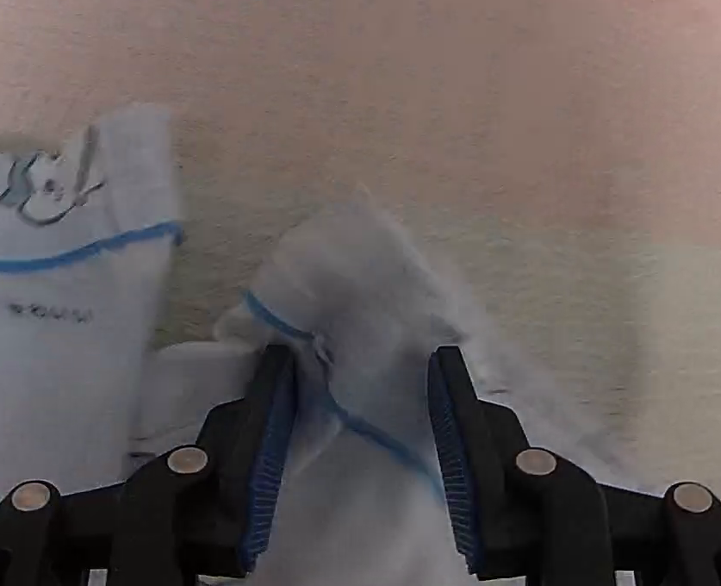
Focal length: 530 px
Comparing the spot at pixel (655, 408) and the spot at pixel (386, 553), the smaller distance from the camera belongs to the spot at pixel (386, 553).
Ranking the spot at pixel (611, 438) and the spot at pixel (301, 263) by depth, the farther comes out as the spot at pixel (611, 438).
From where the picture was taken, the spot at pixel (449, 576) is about 5.0 in away.
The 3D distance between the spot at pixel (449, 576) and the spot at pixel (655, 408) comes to 3.5 in.
